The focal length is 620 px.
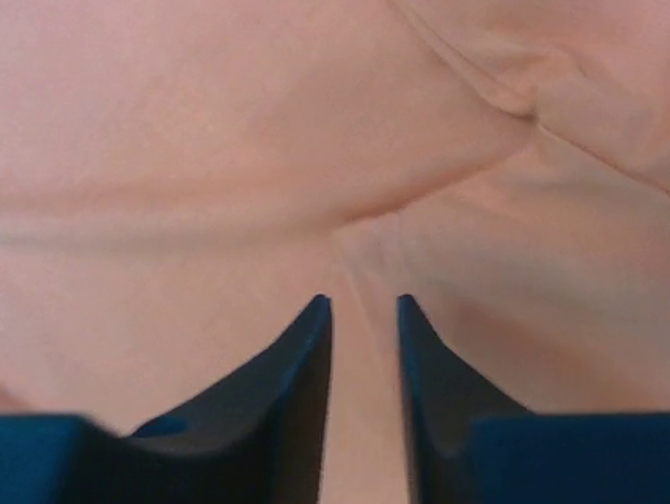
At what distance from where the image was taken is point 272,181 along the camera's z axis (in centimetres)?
18.3

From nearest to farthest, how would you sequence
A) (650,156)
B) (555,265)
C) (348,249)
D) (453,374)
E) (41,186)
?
(453,374) → (650,156) → (555,265) → (348,249) → (41,186)

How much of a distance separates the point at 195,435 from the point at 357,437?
0.448 feet

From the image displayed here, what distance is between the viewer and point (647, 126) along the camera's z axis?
5.38 inches

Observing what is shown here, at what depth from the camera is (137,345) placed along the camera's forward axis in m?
0.221

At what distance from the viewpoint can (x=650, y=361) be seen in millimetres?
153

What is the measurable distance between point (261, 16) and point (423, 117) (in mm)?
52

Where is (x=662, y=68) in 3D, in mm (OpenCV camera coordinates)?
(74, -41, 132)

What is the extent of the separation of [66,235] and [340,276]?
9.7 cm

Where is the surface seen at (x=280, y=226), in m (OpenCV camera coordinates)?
(-0.016, -0.008, 0.186)

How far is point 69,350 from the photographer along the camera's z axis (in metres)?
0.232

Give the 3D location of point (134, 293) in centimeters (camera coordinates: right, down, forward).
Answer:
(-6.7, 1.4, 21.4)

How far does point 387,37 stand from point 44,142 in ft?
0.392

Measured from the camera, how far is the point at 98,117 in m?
0.197

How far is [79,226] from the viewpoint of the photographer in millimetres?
212

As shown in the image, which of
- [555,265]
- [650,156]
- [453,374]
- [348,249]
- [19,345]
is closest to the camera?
[453,374]

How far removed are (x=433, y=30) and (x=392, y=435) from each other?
122mm

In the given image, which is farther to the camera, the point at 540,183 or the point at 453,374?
the point at 540,183

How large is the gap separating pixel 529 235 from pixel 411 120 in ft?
0.142

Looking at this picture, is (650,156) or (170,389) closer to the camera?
(650,156)

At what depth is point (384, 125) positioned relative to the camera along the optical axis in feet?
0.542

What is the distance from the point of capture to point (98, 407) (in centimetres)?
23.6
